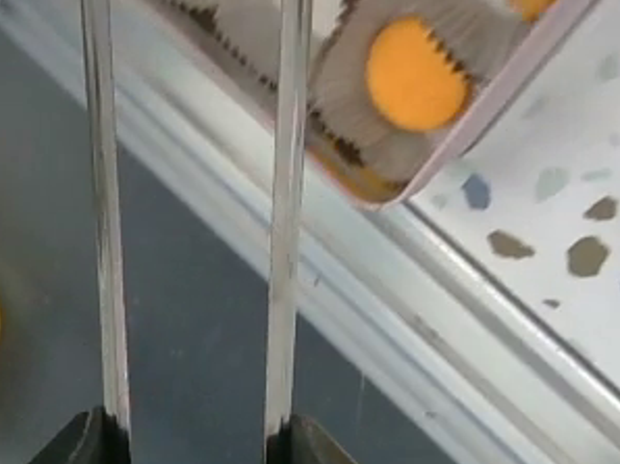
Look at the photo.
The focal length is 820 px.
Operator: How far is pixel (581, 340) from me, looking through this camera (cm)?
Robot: about 35.1 cm
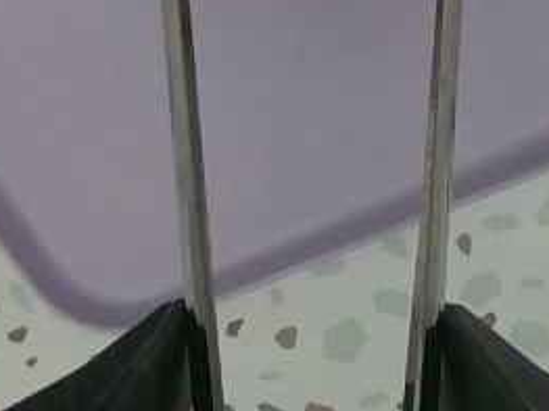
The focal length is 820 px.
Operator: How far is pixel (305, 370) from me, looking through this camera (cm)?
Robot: about 32.1 cm
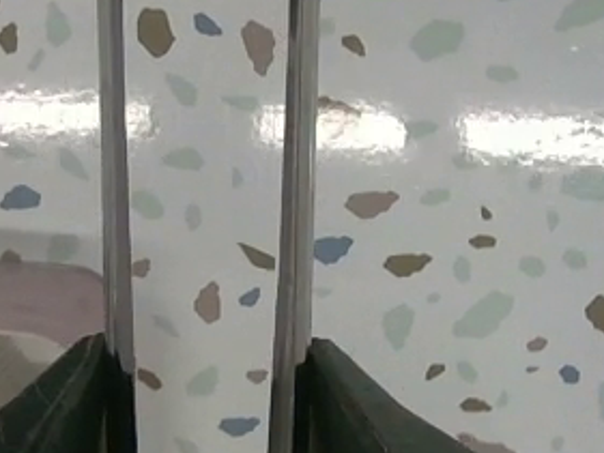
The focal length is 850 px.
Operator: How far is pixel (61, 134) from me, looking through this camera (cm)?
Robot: about 34.6 cm
